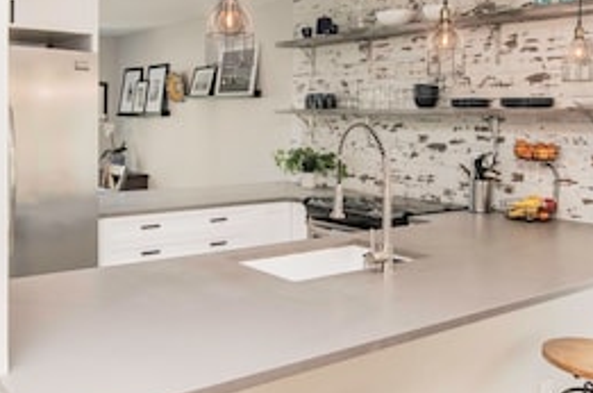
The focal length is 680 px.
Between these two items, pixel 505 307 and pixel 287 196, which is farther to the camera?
pixel 287 196

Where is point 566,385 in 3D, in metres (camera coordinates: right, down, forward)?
(1.13, 0.79, 3.14)

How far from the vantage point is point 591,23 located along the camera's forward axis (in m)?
3.80

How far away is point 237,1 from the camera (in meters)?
2.25

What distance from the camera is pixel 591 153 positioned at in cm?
389

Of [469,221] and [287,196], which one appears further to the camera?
[287,196]

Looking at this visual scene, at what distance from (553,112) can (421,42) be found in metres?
1.20

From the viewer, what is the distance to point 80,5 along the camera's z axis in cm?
334

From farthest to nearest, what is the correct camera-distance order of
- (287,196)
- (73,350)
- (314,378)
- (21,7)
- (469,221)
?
(287,196) → (469,221) → (21,7) → (314,378) → (73,350)

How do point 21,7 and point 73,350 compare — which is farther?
point 21,7

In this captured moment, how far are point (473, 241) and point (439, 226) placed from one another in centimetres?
47

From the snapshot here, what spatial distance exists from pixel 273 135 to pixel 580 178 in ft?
9.01

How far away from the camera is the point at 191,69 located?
7.07m

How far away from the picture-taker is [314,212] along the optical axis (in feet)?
15.3

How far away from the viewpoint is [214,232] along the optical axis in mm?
4423

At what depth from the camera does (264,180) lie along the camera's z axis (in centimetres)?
615

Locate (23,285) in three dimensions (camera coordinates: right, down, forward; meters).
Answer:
(-0.90, 0.29, 2.18)

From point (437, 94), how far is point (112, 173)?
454cm

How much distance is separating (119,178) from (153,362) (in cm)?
644

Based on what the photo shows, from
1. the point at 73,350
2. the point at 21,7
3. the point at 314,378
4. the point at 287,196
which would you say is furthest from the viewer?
the point at 287,196

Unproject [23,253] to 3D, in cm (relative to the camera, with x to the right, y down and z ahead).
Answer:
(-133, 27, 319)

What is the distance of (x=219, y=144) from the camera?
22.1 ft

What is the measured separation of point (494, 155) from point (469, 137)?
0.22 metres
